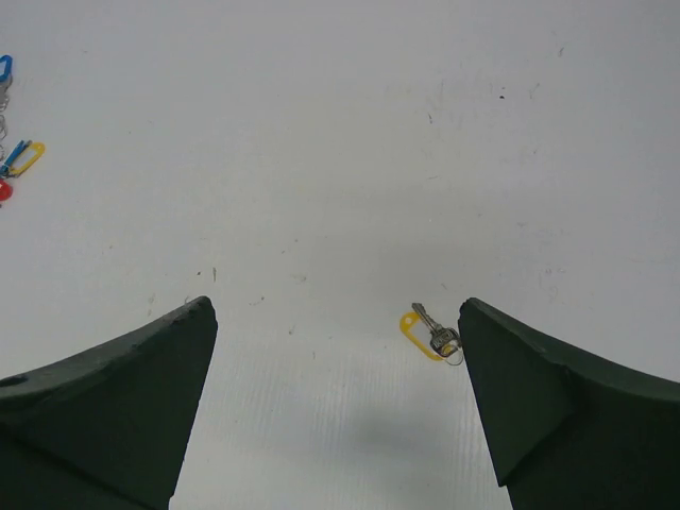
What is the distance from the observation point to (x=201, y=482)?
1.107 ft

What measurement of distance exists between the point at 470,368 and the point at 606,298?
0.258m

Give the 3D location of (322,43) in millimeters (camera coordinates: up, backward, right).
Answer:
(248, -474, -22)

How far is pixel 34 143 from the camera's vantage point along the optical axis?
50.0 centimetres

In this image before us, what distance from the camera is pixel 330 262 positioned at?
1.256ft

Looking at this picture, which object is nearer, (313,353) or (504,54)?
(313,353)

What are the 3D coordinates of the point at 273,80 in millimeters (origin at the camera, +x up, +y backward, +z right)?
(202, -468, -77)

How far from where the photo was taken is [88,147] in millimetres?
483

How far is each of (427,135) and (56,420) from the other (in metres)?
0.397

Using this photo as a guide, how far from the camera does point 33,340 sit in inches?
16.10

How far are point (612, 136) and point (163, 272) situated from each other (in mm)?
447

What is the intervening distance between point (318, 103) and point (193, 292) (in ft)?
0.778

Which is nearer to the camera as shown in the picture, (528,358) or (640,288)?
(528,358)

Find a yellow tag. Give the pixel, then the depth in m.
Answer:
[430, 333], 0.346 m

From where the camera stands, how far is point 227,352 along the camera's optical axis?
1.216 feet

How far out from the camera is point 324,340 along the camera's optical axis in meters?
0.360

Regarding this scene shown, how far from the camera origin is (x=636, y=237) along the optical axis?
1.129 feet

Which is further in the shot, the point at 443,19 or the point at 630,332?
the point at 443,19
